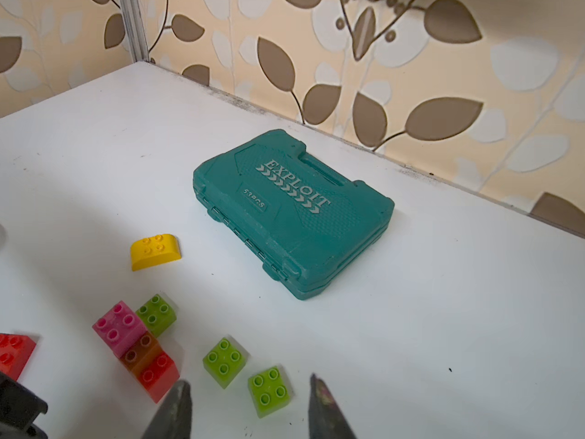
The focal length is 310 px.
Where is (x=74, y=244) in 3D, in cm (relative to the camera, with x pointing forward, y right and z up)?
(38.7, -30.4, -3.3)

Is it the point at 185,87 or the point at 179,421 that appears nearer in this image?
the point at 179,421

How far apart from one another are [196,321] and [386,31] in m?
0.52

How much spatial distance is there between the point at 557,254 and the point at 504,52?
11.16 inches

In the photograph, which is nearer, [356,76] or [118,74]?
[356,76]

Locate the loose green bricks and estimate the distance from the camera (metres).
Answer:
(224, 360), 0.306 metres

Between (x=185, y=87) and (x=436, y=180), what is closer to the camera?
(x=436, y=180)

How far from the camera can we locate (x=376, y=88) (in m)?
0.59

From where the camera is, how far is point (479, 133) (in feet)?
1.83

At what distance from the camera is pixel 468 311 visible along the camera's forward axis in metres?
0.41

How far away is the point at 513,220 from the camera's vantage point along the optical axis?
1.780 ft

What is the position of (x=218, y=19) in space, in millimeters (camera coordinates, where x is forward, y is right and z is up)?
(673, -169, 413)

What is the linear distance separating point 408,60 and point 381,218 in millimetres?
283

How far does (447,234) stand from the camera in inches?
19.64

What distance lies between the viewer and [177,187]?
1.607 ft

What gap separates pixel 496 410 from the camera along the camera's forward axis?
33.7 cm

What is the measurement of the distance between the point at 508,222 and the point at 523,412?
28.7cm

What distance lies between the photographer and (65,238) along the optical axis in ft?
1.28
